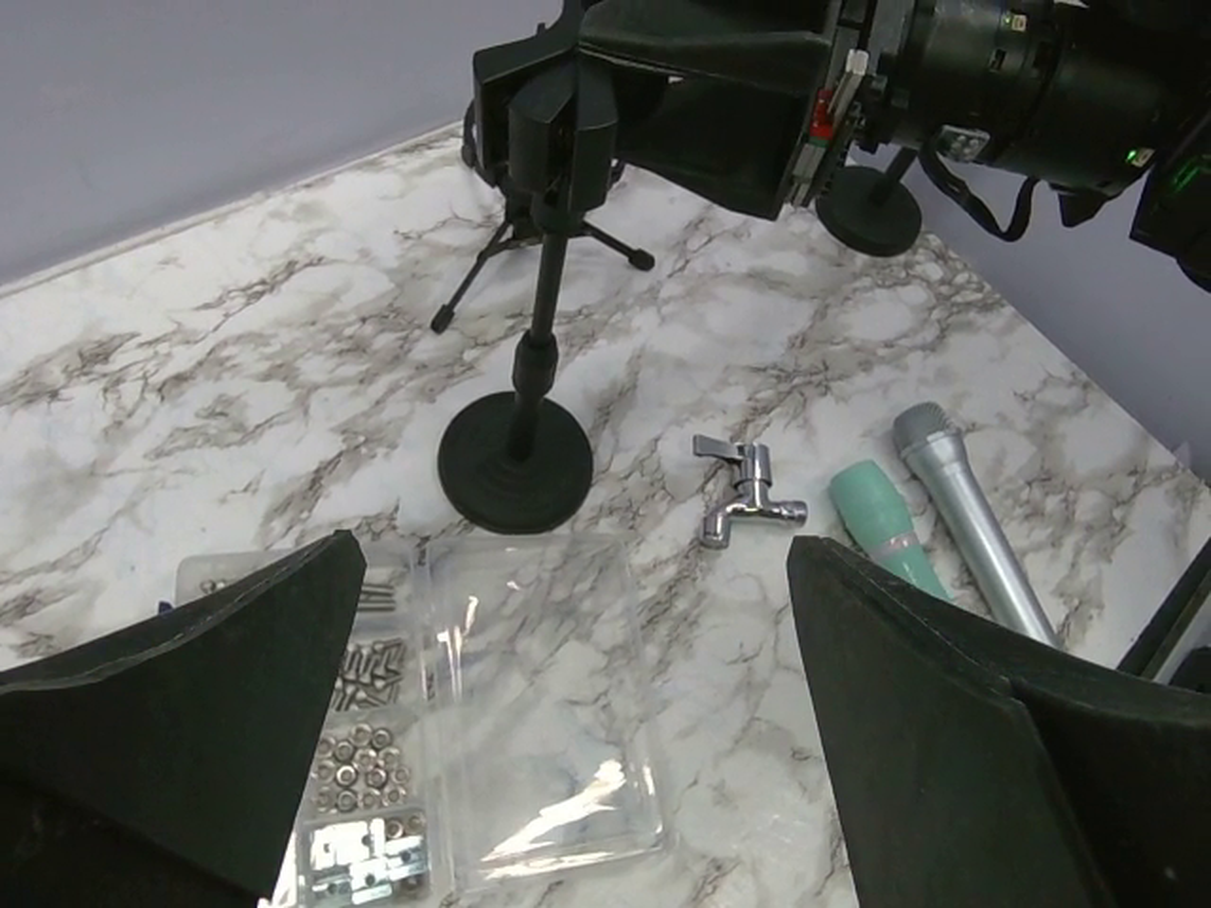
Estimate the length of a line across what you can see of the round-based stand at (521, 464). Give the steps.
Physical size ~ 10.5 cm
Edges: (440, 453), (590, 474)
Apparent size = sqrt((590 - 440)**2 + (474 - 453)**2) = 151 px
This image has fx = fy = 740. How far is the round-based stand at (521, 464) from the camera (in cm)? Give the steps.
Depth = focal length * physical size / apparent size = 740 * 10.5 / 151 = 51.5 cm
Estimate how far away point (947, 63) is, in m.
0.236
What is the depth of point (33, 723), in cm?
6.5
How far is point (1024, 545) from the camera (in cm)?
59.7
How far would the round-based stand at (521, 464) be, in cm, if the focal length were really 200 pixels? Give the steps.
Depth = focal length * physical size / apparent size = 200 * 10.5 / 151 = 13.9 cm
